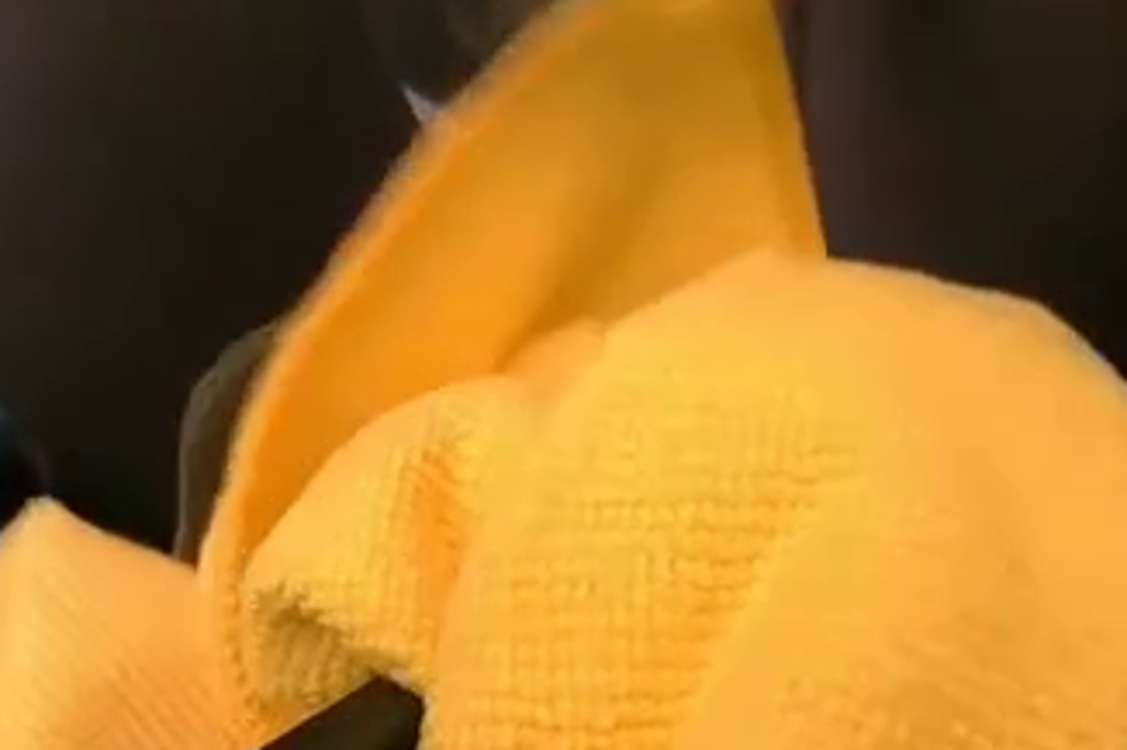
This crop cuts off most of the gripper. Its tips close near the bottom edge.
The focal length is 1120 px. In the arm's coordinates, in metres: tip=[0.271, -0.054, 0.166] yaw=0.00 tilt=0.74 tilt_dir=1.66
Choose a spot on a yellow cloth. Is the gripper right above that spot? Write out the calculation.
Yellow cloth: pixel (731, 506)
Where the gripper would land: (717, 717)
Offset right in the image ≈ 0.002 m
Offset up in the image ≈ 0.009 m
Image right, in the arm's axes = (cos(yaw), sin(yaw)) = (cos(0.00), sin(0.00)) = (1.000, 0.000)
Image up, in the arm's axes = (-sin(yaw), cos(yaw)) = (0.000, 1.000)
Move = offset right × image right + offset up × image up = 0.002 × (1.000, 0.000) + 0.009 × (0.000, 1.000) = (0.002, 0.009) m
New position = tip + move = (0.271, -0.054) + (0.002, 0.009) = (0.273, -0.045) m
Length of the move = √(0.002² + 0.009²) = 0.009 m
Lined up (within 0.02 m)? 0.009 < 0.02, so yes
